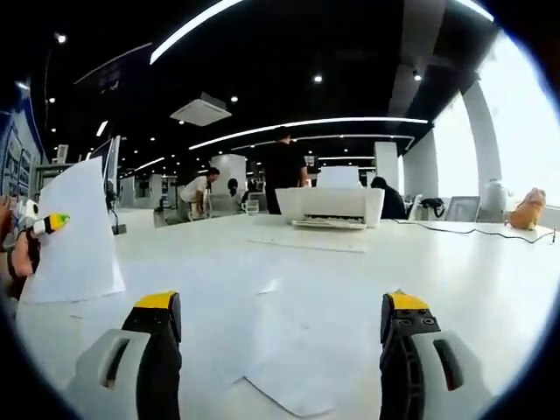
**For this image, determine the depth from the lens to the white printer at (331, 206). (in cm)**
69.0 cm

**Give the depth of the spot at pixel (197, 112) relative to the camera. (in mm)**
2768 mm

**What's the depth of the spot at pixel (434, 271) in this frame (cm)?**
21.5 cm

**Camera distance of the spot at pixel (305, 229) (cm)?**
63.8 cm

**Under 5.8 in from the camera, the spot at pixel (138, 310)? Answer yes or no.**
yes

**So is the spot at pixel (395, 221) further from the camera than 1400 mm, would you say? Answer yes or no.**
no

